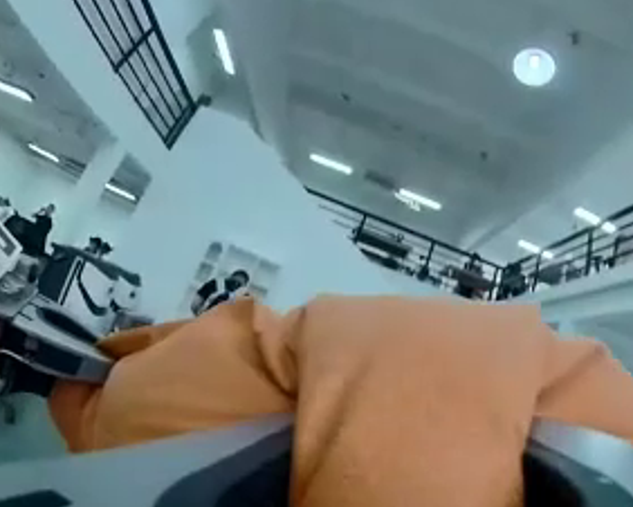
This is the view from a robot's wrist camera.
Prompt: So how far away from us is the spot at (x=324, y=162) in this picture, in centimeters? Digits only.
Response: 915.3

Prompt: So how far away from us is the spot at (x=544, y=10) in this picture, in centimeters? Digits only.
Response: 315.4

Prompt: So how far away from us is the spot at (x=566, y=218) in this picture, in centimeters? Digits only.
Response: 604.6

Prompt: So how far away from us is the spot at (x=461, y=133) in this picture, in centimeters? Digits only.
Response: 597.0

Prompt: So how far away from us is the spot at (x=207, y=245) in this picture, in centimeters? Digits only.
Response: 440.0

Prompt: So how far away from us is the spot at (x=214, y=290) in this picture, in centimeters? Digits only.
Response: 337.2

